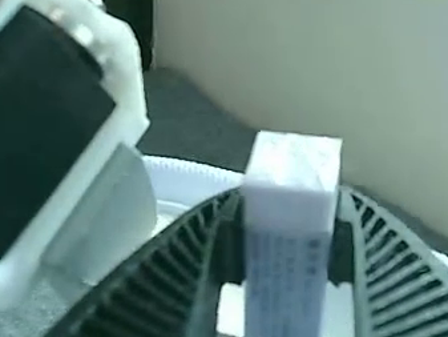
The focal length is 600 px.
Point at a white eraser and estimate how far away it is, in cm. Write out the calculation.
Position in the image: (290, 183)
Edge pixels: (245, 235), (330, 243)
Size in the image = √((330 − 245)² + (243 − 235)²) = 85 px
Physical size ≈ 1.7 cm
Distance from the camera = focal length × physical size / size in the image = 600 × 1.7 / 85 = 12.0 cm
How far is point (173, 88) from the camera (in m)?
0.679
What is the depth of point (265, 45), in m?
0.565
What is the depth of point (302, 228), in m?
0.116
